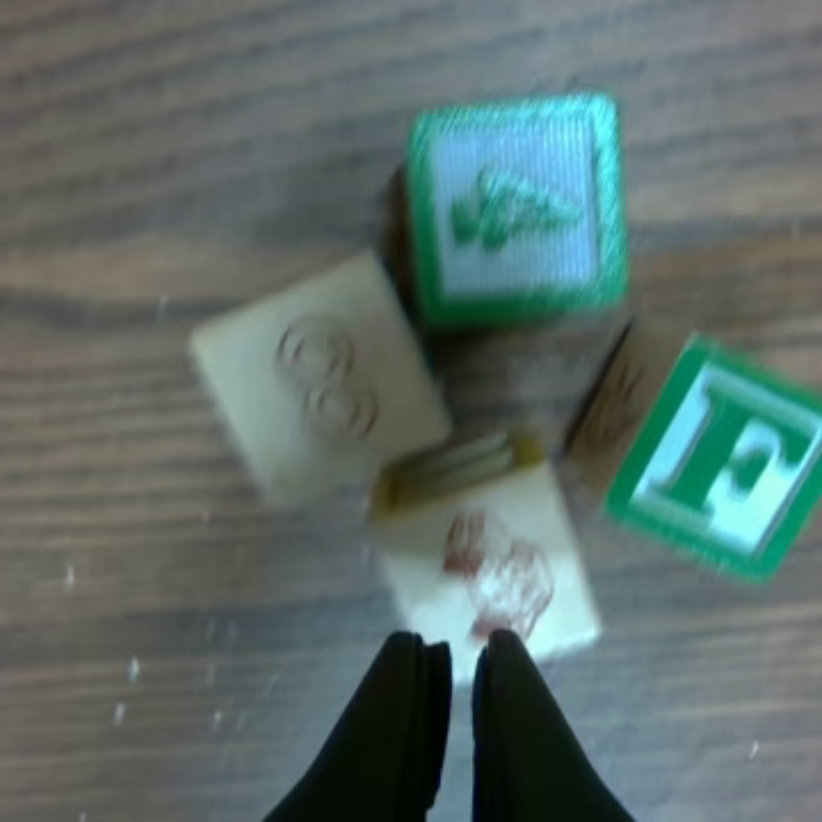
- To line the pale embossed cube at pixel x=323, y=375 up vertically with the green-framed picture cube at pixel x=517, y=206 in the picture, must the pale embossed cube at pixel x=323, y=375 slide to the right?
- yes
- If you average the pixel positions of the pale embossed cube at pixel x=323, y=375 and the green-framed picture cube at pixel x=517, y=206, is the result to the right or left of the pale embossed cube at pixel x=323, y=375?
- right
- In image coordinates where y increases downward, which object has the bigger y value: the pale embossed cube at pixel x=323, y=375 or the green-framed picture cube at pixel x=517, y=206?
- the pale embossed cube
